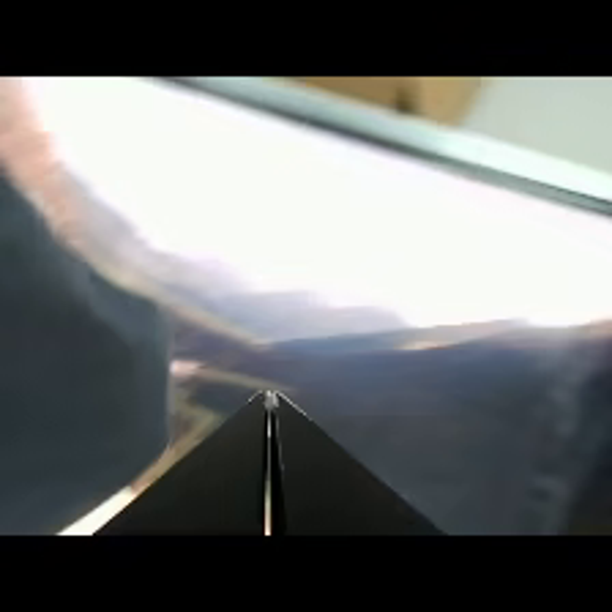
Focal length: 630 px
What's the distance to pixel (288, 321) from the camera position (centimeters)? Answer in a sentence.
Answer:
The camera's distance to pixel (288, 321) comes out to 74.0 cm.
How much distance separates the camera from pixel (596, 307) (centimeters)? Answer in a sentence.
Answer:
From where the picture was taken, pixel (596, 307) is about 77.0 cm away.
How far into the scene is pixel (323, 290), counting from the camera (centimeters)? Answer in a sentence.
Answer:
Pixel (323, 290) sits 77.3 cm from the camera.
